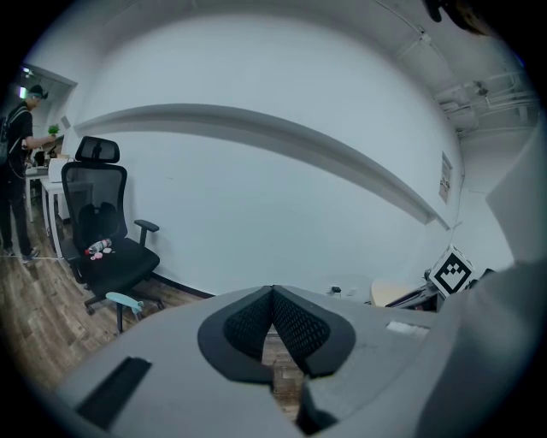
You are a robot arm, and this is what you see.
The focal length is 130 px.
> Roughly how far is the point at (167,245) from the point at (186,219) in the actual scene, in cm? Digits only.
33.8
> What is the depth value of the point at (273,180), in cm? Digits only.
83.8
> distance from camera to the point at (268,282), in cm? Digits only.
101.0
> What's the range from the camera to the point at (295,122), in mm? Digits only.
624
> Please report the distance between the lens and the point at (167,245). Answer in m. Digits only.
0.904
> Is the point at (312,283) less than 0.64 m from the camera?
no
